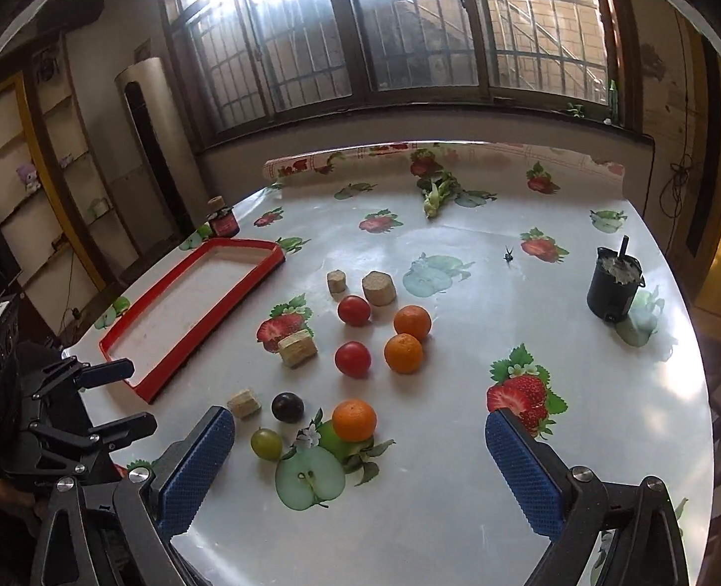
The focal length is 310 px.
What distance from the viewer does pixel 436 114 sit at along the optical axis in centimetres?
118.9

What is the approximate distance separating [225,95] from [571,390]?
2557mm

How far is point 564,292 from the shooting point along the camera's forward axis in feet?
1.015

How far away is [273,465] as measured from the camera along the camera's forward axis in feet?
0.718

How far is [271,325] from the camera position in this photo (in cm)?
35.9

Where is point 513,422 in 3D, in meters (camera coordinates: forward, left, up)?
(0.088, -0.052, -0.043)

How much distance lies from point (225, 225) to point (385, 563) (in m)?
0.631

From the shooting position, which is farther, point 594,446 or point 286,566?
point 594,446

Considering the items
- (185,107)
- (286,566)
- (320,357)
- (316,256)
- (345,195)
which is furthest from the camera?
(185,107)

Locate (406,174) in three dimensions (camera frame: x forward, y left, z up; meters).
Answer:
(0.670, -0.105, 0.277)

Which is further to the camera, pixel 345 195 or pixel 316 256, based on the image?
pixel 345 195

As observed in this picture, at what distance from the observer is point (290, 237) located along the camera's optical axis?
1.756 feet

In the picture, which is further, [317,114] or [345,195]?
[317,114]

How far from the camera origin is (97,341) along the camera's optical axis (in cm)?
41.1

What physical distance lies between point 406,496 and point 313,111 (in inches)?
73.25

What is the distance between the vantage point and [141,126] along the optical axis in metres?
1.418

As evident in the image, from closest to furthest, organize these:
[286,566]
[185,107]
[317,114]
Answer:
1. [286,566]
2. [317,114]
3. [185,107]

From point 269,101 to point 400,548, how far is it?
2110mm

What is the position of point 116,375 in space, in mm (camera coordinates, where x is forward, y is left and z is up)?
(201, 217, -67)

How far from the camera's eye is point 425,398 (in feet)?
0.810

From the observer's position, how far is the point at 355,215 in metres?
0.556

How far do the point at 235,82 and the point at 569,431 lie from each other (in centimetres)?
249.9

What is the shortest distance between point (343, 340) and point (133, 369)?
0.706 ft
